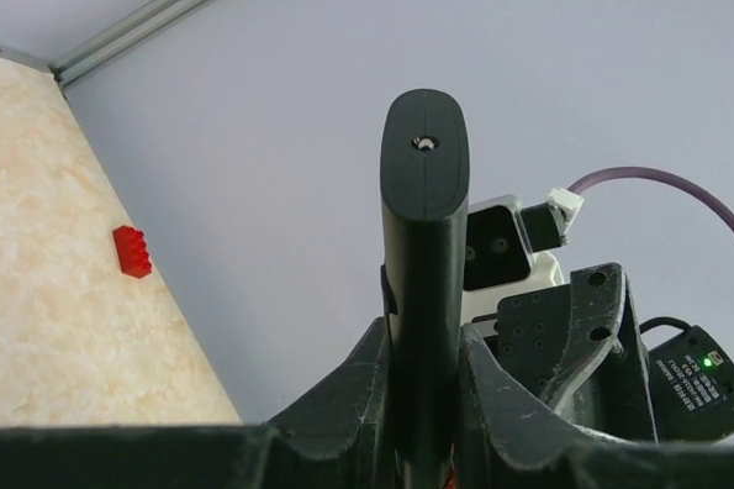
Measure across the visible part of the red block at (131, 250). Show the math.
Physical size ≈ 6.8 cm
Endpoints: (126, 226), (138, 276)
Apparent size = sqrt((138 - 126)^2 + (276 - 226)^2) = 51 px
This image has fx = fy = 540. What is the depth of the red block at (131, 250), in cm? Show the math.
Distance from the camera = focal length * physical size / apparent size = 540 * 6.8 / 51 = 72.0 cm
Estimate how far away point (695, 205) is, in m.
0.75
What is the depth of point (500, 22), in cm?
74.6
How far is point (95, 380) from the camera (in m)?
0.54
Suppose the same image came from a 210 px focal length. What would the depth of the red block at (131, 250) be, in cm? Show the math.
Distance from the camera = focal length * physical size / apparent size = 210 * 6.8 / 51 = 28.0 cm
